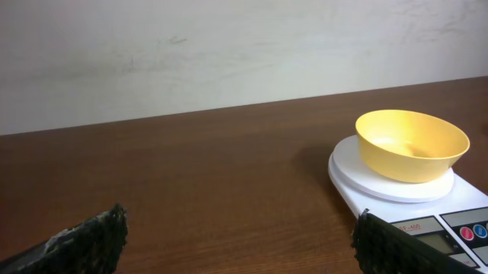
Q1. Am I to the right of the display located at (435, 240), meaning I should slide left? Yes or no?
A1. No.

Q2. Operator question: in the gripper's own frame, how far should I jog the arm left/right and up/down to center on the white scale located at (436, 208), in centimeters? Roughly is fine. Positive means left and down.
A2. (-22, 12)

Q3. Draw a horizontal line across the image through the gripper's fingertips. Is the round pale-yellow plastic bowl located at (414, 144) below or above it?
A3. Above.

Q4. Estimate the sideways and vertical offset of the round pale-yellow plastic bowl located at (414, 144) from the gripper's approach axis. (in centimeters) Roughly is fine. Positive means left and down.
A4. (-24, 9)

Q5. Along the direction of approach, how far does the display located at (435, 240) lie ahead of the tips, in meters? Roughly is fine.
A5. 0.11

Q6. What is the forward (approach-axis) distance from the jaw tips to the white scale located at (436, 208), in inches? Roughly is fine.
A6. 6

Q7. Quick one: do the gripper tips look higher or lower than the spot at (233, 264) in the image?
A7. Higher.

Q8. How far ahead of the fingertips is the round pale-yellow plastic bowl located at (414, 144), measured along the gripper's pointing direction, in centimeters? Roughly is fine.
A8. 23

